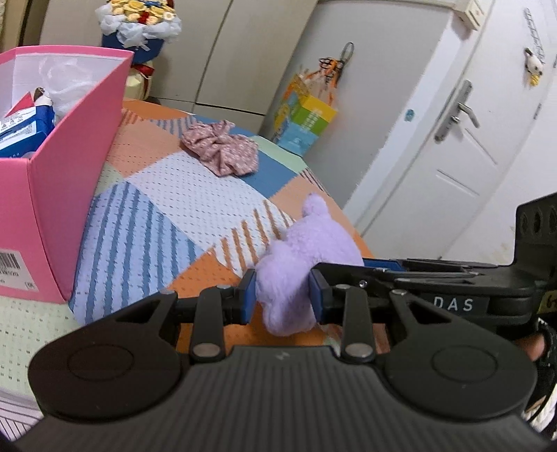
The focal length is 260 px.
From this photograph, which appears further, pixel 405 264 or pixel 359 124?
pixel 359 124

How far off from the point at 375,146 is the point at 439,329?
0.66 m

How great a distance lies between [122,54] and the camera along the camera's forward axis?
0.24 m

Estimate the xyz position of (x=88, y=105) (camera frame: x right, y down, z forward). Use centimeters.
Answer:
(-12.3, -7.0, 12.1)

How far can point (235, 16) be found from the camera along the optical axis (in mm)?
768

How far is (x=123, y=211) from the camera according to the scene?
0.20 meters

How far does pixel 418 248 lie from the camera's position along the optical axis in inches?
43.29

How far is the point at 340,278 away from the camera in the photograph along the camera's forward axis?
0.14 metres

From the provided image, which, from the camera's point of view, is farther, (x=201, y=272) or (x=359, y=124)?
(x=359, y=124)

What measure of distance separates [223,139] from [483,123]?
923mm

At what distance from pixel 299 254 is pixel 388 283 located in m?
0.06

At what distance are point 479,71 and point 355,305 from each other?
876 millimetres

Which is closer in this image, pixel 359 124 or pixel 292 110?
pixel 359 124

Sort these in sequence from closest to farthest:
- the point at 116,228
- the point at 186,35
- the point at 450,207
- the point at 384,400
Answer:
the point at 384,400
the point at 116,228
the point at 186,35
the point at 450,207

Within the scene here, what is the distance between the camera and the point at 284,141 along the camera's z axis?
79.9 centimetres

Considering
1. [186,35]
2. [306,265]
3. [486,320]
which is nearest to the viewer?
[486,320]

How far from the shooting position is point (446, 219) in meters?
1.01

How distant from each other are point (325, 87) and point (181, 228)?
2.403ft

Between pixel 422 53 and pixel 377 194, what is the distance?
0.44 m

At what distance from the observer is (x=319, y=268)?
0.15 meters

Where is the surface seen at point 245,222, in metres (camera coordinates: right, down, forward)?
(-0.037, 0.008, 0.268)

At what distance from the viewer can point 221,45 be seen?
0.83 m

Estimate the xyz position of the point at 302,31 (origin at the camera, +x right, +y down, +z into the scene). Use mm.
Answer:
(93, -791, 918)
